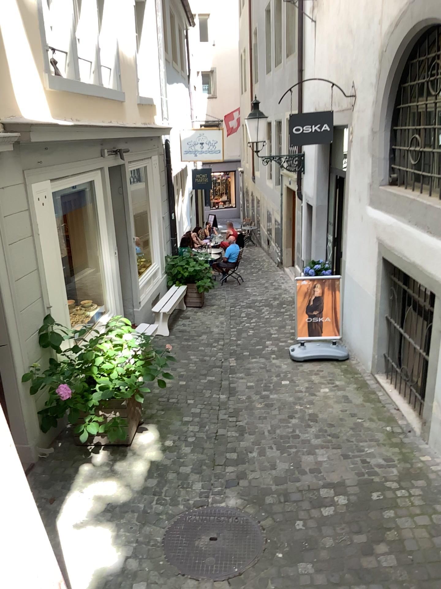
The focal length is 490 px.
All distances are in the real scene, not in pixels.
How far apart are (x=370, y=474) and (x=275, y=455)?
2.74ft

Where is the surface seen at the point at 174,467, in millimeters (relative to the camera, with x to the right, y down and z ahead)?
(-411, 1527, 4297)

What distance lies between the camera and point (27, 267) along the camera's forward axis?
164 inches

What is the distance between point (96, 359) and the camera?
4383mm

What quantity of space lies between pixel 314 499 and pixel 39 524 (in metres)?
2.18

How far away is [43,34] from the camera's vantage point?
4.56m

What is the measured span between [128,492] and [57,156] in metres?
3.17

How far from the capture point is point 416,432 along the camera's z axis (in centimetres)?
447

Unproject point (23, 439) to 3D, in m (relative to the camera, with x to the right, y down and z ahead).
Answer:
(-1.70, 1.25, 4.20)

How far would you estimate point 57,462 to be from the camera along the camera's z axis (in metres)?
4.28

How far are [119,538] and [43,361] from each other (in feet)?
5.69

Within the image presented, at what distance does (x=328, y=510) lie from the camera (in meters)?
3.63

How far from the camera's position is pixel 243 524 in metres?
3.60

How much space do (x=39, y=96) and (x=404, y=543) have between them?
4.63 metres

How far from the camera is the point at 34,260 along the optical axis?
4.30 metres

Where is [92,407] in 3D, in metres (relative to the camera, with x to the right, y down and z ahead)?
(-1.20, 1.06, 4.53)

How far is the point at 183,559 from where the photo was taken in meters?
3.31
